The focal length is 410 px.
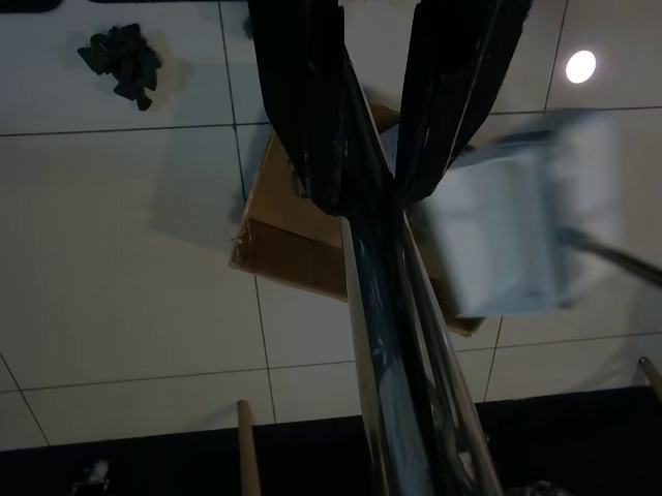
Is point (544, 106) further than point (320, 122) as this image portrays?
Yes

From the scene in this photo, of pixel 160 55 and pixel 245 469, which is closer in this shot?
pixel 160 55

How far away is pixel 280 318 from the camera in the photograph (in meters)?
0.85

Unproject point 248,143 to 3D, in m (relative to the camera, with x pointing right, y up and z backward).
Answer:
(-0.131, 0.181, -0.690)

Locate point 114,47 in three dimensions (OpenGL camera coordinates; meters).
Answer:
(-0.292, 0.280, -0.562)

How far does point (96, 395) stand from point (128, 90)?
2.172 feet

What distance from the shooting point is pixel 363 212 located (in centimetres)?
9.9

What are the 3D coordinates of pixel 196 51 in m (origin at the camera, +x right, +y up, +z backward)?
(-0.197, 0.302, -0.618)

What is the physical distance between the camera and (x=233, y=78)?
2.106 ft

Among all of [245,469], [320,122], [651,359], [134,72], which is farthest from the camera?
[651,359]

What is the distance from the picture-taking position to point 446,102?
71 millimetres

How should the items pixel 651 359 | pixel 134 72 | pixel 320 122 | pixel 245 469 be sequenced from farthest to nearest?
1. pixel 651 359
2. pixel 245 469
3. pixel 134 72
4. pixel 320 122

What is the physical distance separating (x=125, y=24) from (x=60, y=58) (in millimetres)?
111

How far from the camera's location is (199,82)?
25.13 inches

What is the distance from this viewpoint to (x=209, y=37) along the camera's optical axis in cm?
61.2

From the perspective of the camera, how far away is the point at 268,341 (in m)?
0.87

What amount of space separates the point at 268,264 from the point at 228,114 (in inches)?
10.03

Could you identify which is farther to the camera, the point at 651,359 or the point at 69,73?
the point at 651,359

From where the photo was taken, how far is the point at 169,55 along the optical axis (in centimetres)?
61.6

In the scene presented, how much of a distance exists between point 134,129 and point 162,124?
1.79 inches

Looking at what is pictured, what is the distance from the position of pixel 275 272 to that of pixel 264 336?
292 millimetres

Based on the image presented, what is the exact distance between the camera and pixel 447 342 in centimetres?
9.5

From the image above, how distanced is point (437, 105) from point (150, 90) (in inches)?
26.41
